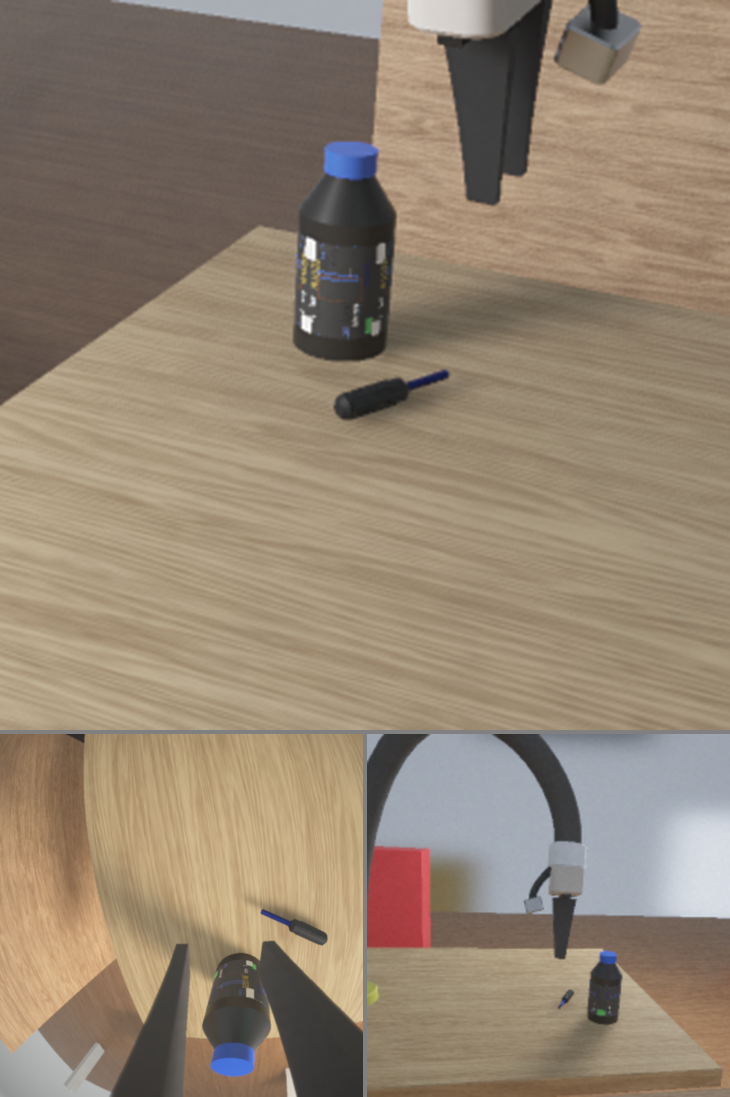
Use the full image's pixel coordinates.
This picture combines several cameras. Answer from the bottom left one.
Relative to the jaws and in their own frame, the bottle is 15 mm to the right, 62 mm down and 20 mm forward.
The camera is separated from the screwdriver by 169 mm.
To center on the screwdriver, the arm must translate right.
